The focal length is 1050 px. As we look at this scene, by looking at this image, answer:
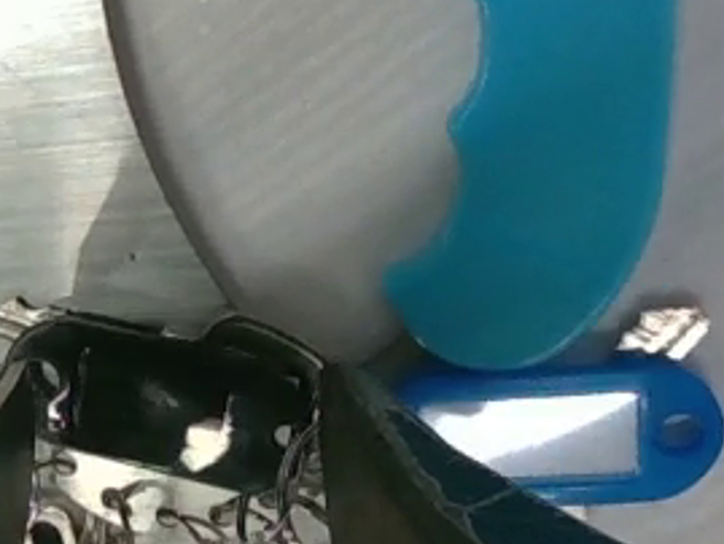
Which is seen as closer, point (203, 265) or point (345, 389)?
point (345, 389)

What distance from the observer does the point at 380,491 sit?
0.353 ft

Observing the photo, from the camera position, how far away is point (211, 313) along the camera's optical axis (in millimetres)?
161

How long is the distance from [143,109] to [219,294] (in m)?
0.03

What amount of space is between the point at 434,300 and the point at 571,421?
0.03m

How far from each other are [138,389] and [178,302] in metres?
0.01

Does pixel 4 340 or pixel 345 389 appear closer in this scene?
pixel 345 389

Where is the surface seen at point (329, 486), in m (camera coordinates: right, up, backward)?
(-0.005, -0.029, -0.143)

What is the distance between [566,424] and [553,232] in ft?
0.10

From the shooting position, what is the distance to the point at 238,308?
0.16 m

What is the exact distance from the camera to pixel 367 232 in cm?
15.4

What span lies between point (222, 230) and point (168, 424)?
3.0 centimetres

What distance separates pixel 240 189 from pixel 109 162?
0.067ft

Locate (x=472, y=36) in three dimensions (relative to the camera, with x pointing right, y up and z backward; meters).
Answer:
(0.014, 0.031, -0.143)

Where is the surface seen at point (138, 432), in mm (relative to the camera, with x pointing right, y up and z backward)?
(-34, -24, -157)

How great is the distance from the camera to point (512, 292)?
5.94 inches

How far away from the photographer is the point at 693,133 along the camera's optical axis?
0.475ft

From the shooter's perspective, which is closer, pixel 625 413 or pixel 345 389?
pixel 345 389

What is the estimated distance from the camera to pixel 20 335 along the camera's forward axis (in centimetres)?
16.0

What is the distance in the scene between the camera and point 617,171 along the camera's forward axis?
0.470 feet

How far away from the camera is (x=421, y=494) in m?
0.10
